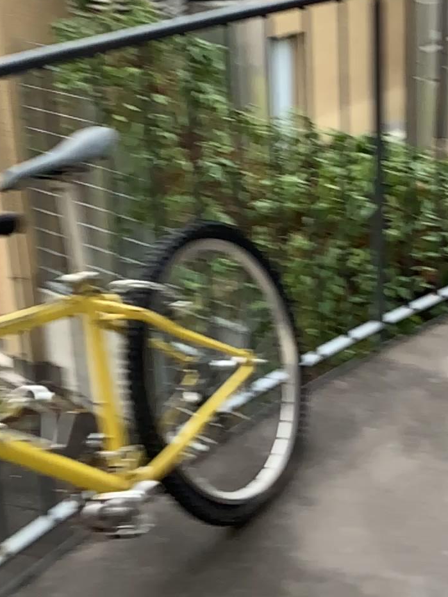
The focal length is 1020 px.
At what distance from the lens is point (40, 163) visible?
1.86 meters

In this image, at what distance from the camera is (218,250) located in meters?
2.33

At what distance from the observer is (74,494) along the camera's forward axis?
1.84 meters

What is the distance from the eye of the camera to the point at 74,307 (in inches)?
74.1

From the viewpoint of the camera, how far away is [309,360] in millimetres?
2673

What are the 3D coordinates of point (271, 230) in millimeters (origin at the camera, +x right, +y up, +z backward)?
(120, 171, -2557)

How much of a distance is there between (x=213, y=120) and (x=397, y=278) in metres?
0.90

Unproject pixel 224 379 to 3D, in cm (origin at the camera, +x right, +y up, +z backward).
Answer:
(0, -17, -221)

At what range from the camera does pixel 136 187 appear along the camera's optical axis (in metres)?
2.11

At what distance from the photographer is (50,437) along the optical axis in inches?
79.5

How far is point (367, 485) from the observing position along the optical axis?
2317 mm

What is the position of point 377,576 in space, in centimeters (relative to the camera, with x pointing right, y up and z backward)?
(30, -54, -206)

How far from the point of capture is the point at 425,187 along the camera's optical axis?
2902 mm
